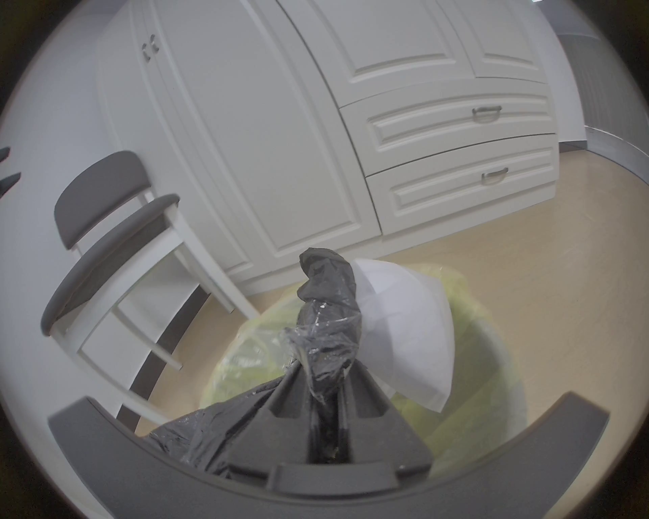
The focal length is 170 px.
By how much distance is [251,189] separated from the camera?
46.3 centimetres

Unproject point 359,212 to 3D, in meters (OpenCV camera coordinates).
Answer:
(0.100, -0.135, 0.484)

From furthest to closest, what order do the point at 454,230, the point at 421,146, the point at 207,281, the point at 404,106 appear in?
the point at 207,281
the point at 454,230
the point at 421,146
the point at 404,106

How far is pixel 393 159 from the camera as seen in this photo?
0.392 m

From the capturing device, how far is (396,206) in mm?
464

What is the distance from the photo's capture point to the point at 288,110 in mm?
343

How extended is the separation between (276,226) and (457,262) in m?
0.534

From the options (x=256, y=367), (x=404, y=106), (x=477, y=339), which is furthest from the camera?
(x=404, y=106)

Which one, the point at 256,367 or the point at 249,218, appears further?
the point at 249,218

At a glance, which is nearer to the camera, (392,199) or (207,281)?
(392,199)

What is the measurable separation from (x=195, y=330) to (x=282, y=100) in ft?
3.095

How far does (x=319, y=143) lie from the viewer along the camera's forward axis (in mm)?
388

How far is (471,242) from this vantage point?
43.6 centimetres

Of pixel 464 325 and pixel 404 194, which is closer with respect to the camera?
pixel 464 325

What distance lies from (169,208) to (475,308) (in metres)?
0.433

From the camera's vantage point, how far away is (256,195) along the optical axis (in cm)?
47.4

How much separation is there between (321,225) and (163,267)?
0.852 m

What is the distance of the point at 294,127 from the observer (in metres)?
0.367

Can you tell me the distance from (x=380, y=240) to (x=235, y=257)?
1.676 ft

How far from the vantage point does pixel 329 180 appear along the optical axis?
0.442m

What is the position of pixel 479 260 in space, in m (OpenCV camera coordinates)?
(0.415, 0.003, 0.374)

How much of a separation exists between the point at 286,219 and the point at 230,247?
0.806 feet

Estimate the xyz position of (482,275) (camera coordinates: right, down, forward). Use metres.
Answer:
(0.385, 0.040, 0.339)
